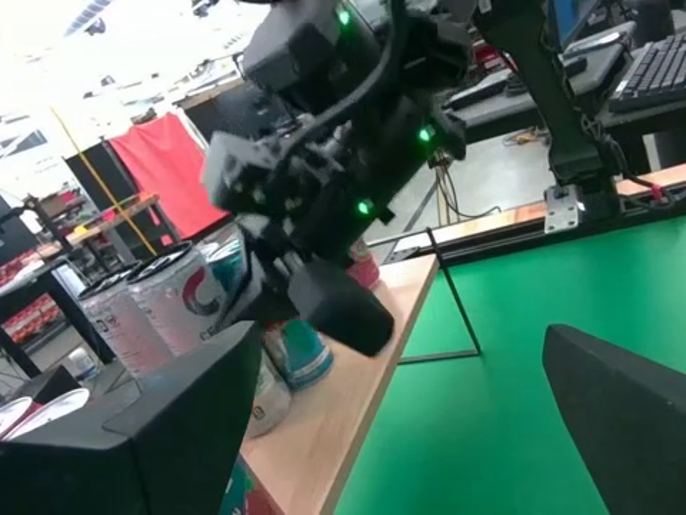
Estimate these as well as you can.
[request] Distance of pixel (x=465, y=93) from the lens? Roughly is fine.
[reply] 4 feet
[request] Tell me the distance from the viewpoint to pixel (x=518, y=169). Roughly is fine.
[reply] 11 feet
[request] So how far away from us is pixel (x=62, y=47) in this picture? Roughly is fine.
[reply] 16 feet
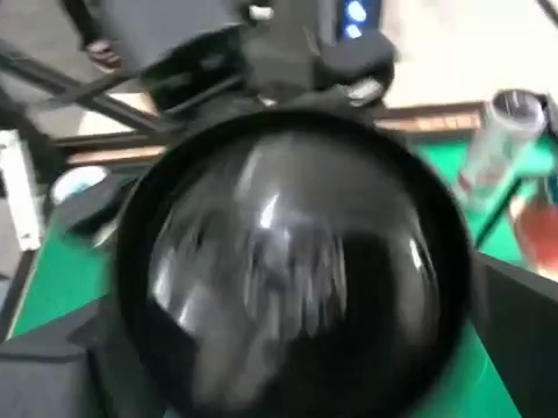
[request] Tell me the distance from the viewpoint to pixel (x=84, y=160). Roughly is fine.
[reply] 2 feet
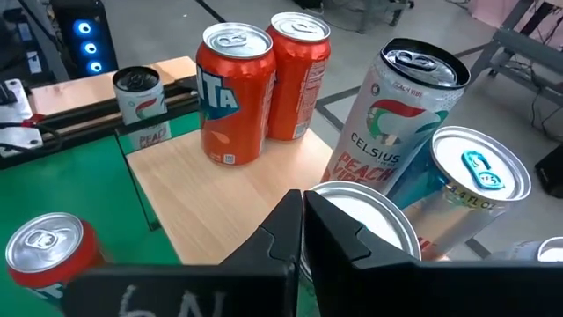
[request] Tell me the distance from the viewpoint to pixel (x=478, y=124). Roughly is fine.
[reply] 7 feet
